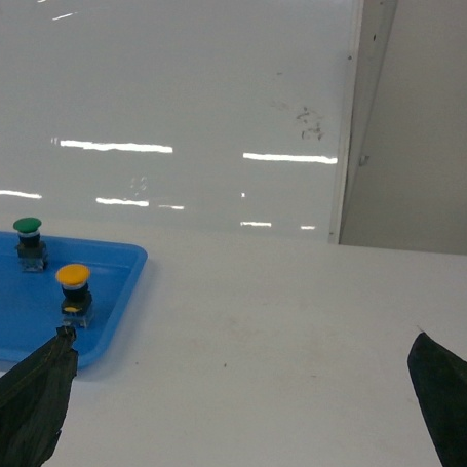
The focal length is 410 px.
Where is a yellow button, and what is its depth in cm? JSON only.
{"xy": [73, 274], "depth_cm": 47.5}
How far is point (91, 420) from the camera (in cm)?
40.3
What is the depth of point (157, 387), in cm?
44.2
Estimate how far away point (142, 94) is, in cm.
75.3
